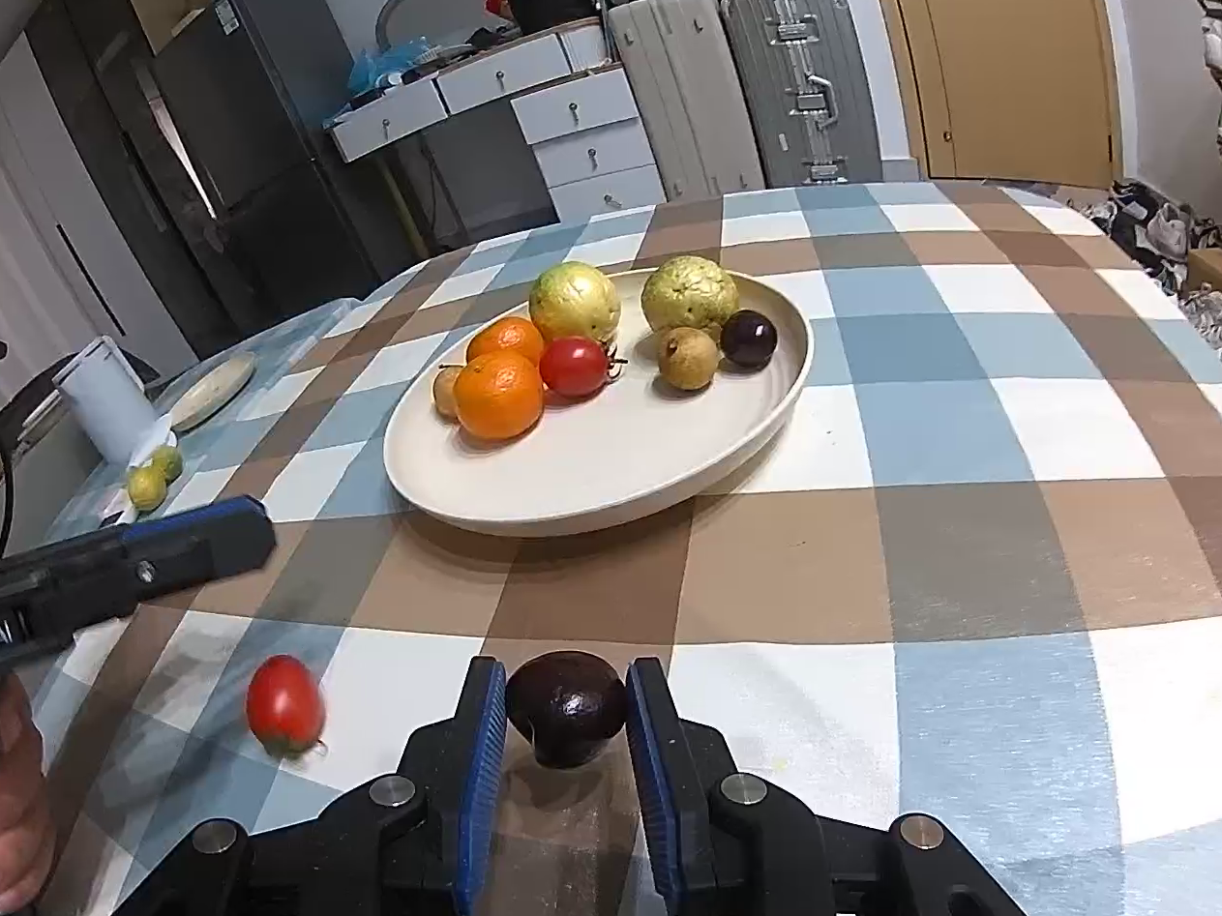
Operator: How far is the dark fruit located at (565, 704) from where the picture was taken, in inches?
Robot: 4.5
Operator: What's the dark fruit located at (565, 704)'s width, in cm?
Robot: 2.4
